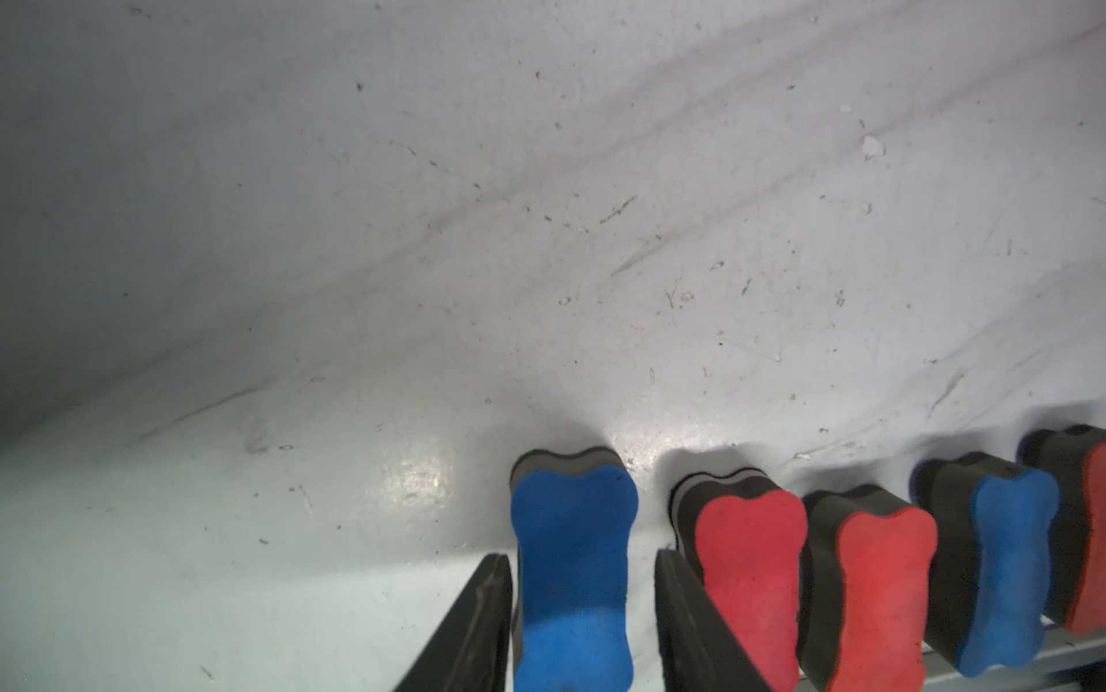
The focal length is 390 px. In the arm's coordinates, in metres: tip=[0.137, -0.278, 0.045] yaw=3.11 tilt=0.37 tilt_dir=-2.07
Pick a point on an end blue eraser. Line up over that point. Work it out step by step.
End blue eraser: pixel (572, 568)
Where the gripper would land: (569, 554)
Gap right in the image ≈ 0.001 m
Gap up in the image ≈ -0.004 m
Image right, in the arm's axes = (cos(yaw), sin(yaw)) = (cos(3.11), sin(3.11)) = (-1.000, 0.032)
Image up, in the arm's axes = (-sin(yaw), cos(yaw)) = (-0.032, -1.000)
Move = gap right × image right + gap up × image up = 0.001 × (-1.000, 0.032) + (-0.004) × (-0.032, -1.000) = (-0.001, 0.004) m
New position = tip + move = (0.137, -0.278) + (-0.001, 0.004) = (0.136, -0.274) m
Length of the move = √((-0.001)² + 0.004²) = 0.004 m
Lined up before the move (within 0.02 m)? 0.004 < 0.02, so yes
